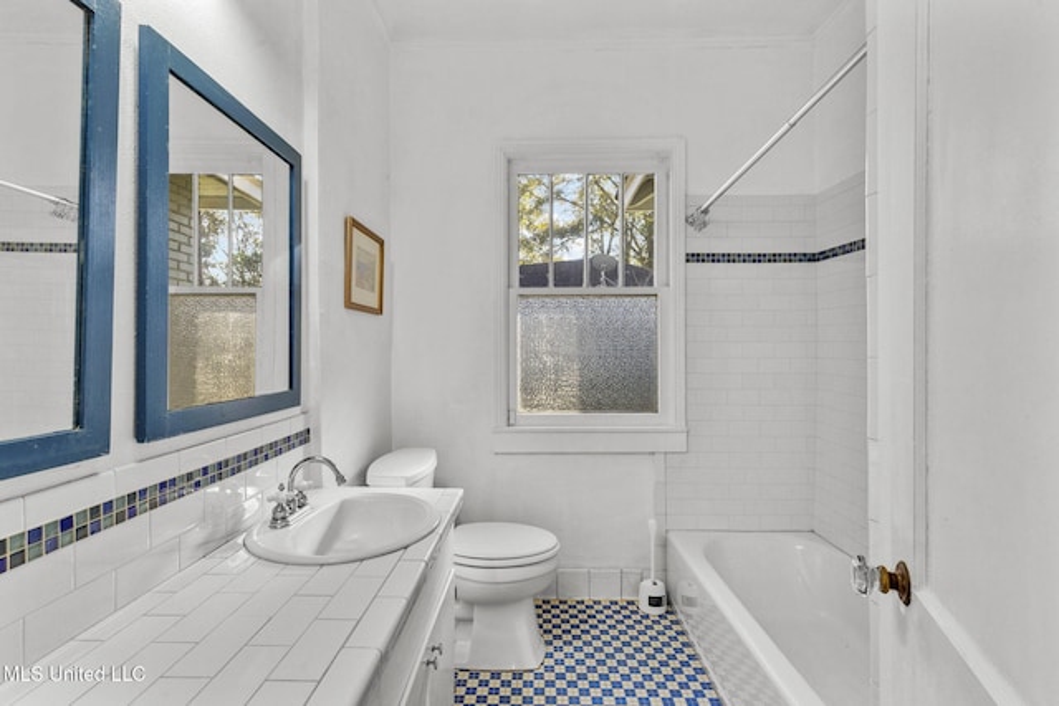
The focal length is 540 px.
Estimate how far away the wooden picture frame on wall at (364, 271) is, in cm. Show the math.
Edge pixels: (362, 223), (361, 312)
Real span: about 35.8 cm
Span in the image = sqrt((362 - 361)^2 + (312 - 223)^2) = 89 px
Distance = focal length * real span / span in the image = 540 * 35.8 / 89 = 217.2 cm
